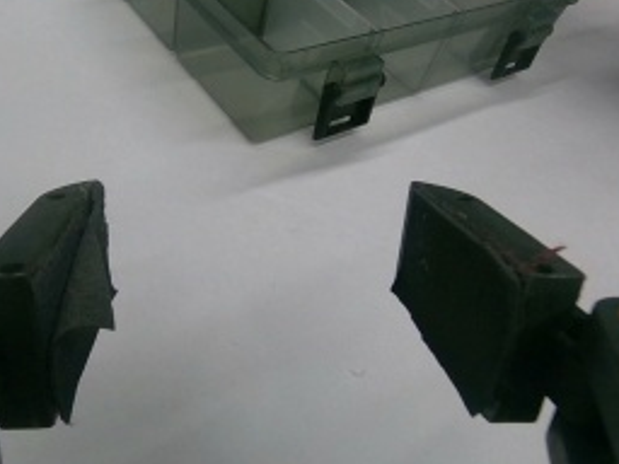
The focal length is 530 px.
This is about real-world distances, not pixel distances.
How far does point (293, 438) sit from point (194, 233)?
7.3cm

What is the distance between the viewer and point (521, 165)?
24.8cm

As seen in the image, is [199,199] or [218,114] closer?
[199,199]

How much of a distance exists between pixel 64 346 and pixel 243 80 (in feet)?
0.453

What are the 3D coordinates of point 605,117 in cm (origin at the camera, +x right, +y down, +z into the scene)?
(14.9, -5.8, 29.6)

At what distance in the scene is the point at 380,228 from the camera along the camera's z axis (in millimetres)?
199

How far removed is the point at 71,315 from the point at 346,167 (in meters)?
0.148

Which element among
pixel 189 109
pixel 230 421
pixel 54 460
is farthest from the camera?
pixel 189 109

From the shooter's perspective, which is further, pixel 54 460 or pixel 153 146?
pixel 153 146

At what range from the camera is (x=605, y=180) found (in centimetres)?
25.8

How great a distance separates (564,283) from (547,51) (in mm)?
288

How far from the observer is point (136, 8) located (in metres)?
0.240

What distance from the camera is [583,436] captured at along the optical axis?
75 millimetres

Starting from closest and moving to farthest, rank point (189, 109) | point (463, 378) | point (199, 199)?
point (463, 378), point (199, 199), point (189, 109)

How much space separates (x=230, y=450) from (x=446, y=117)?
0.185 m

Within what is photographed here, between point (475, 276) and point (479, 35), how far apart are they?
201 mm

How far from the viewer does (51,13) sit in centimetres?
22.7

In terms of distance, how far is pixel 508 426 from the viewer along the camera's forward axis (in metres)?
0.162

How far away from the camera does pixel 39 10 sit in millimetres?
226

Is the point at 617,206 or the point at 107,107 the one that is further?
the point at 617,206

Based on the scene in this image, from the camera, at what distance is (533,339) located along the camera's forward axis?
8.3 centimetres

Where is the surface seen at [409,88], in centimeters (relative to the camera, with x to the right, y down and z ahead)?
(4.5, -6.6, 25.5)

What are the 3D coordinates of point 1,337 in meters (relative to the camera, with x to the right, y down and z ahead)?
(-0.044, 0.015, 0.068)
